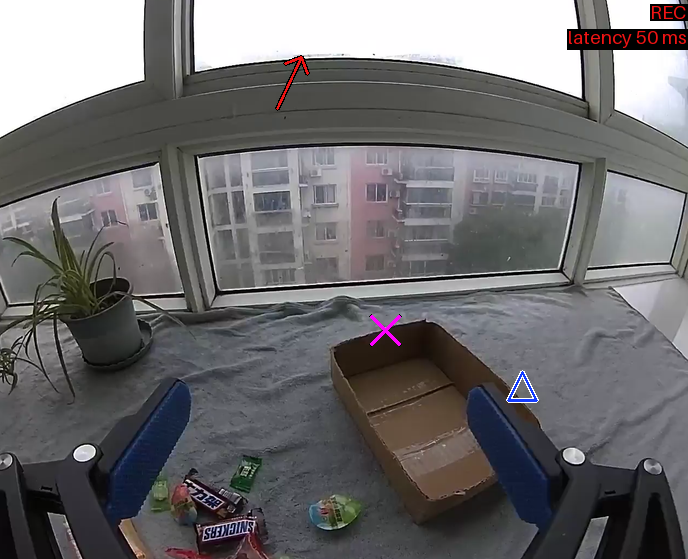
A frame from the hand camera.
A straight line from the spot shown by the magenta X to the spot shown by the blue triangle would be 23.3 cm long.
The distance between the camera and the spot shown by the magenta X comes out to 47.8 cm.
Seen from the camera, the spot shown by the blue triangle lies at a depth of 44.0 cm.
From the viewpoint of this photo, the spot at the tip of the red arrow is 49.5 cm away.
